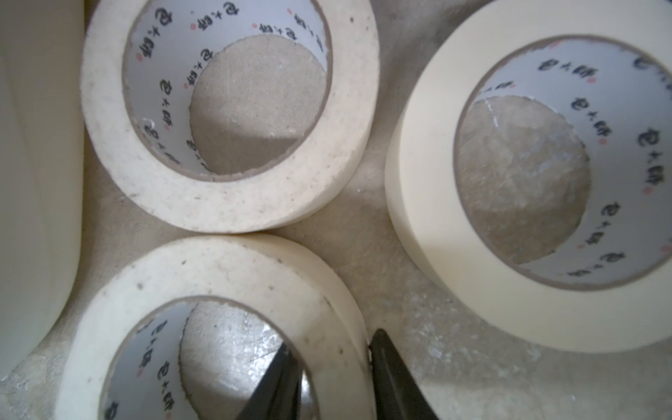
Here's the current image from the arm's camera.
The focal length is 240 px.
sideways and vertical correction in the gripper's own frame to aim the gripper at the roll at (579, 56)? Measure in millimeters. Right: 92mm and up: 96mm.
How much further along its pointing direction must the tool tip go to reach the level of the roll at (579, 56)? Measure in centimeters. Roughly 4.2cm.
